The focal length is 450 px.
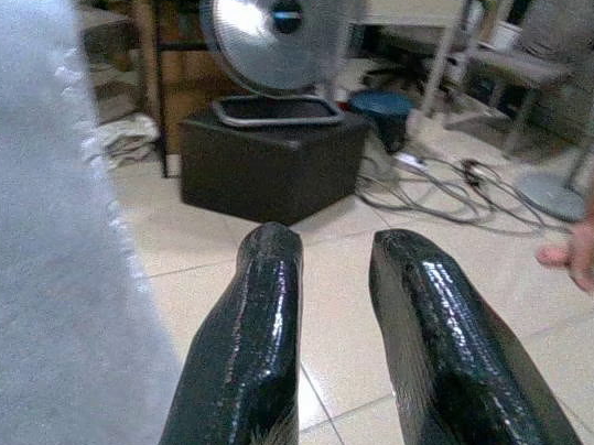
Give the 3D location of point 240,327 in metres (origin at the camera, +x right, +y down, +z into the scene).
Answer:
(-0.008, 0.015, 0.065)

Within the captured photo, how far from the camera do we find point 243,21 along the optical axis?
115.3 cm

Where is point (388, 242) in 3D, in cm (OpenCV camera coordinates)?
(1.9, 0.4, 9.5)

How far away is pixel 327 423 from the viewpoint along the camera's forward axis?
950 mm

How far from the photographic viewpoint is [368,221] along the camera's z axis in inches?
55.68

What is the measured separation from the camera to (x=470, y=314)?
63mm

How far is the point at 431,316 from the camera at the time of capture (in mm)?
66

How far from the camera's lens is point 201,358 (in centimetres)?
6.3

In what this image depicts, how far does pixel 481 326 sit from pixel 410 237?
39 mm

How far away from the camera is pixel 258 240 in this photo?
0.101 m

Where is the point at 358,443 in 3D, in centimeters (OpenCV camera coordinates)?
(12.6, 45.0, 92.8)

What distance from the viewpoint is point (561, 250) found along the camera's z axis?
1.341 m

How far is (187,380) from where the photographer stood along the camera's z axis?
6.2 cm
